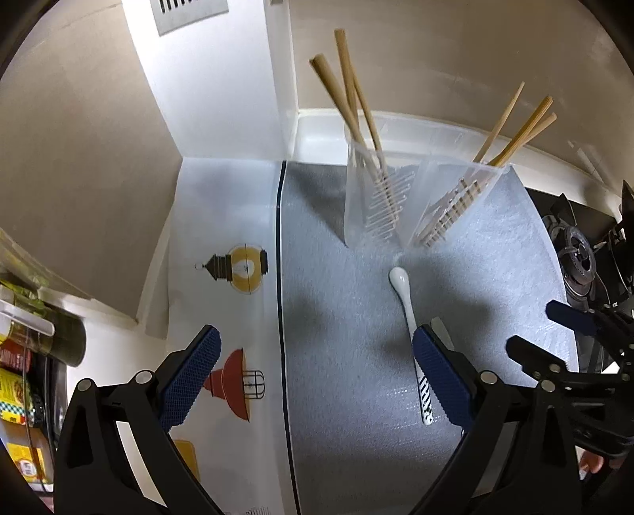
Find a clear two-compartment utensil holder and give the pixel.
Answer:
(400, 205)

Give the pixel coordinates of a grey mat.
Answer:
(349, 397)

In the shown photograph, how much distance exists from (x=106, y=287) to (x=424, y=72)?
1.617 feet

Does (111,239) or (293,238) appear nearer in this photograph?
(111,239)

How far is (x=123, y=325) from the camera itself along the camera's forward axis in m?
0.201

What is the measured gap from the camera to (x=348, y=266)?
282 mm

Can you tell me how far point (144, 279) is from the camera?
0.218 meters

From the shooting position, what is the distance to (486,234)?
0.277 meters

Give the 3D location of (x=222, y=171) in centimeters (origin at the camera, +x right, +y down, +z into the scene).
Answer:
(-11.9, -11.1, 28.1)

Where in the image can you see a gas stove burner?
(575, 254)

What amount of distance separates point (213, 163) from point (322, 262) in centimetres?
18.8

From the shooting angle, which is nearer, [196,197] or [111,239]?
[111,239]

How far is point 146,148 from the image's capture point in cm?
19.9

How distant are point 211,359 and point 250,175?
0.814 ft

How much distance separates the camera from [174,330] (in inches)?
9.17

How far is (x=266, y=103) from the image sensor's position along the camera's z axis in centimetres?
21.5

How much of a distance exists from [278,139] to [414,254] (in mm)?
213

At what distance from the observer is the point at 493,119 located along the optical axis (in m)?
0.317

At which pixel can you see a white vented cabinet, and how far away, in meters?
(222,79), 0.183 meters

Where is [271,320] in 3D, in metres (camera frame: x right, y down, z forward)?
(-0.047, 0.065, 0.251)

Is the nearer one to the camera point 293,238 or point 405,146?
point 293,238

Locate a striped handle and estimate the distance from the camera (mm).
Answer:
[424,395], 208 mm
